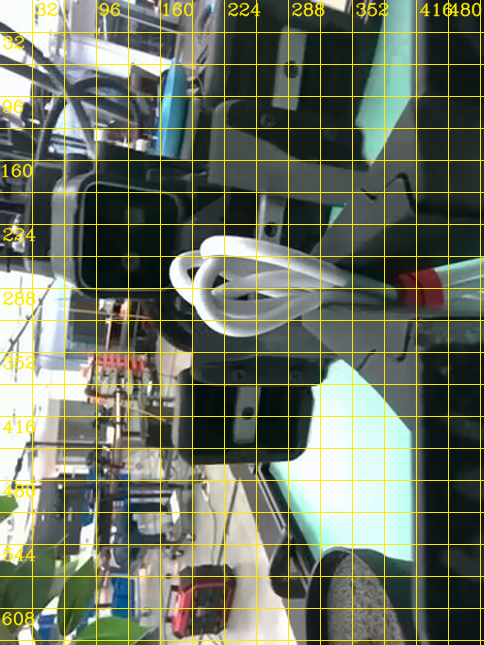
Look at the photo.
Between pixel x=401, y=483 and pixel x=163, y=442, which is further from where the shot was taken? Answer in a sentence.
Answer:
Pixel x=163, y=442 is further away.
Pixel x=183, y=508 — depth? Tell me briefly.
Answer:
About 14.5 ft from the camera.
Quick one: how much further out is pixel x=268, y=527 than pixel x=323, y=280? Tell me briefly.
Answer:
Estimated 8.3 ft.
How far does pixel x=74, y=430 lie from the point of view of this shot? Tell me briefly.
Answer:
Roughly 15.8 ft.
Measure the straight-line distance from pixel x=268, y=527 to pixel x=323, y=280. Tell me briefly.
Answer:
9.3 ft or so.
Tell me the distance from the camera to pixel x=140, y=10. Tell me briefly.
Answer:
Maybe 14.9 ft.
